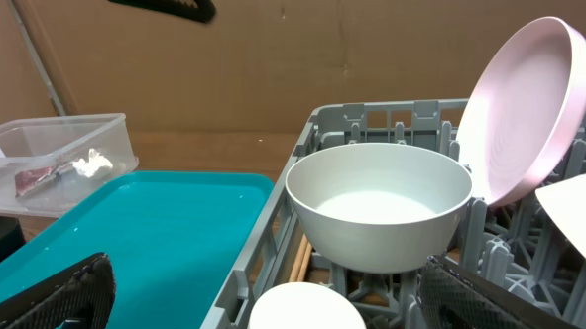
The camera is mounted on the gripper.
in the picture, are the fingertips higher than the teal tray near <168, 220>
No.

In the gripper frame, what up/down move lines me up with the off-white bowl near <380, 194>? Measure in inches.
Move the gripper 2.6in down.

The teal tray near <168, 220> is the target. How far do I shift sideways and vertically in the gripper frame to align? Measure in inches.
It's 5.4in to the left and 7.8in down.

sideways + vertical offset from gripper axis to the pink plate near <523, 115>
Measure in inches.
You'd move 9.7in to the right and 0.9in down.

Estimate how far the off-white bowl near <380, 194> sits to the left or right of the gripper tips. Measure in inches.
3.6in to the right, more or less.

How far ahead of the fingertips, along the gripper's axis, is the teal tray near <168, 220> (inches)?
It's 11.6in.

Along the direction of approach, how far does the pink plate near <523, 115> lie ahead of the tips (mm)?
Around 223mm forward.

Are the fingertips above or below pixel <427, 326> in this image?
In the image, the fingertips are above pixel <427, 326>.

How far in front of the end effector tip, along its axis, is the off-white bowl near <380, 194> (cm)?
Something like 15.0cm.

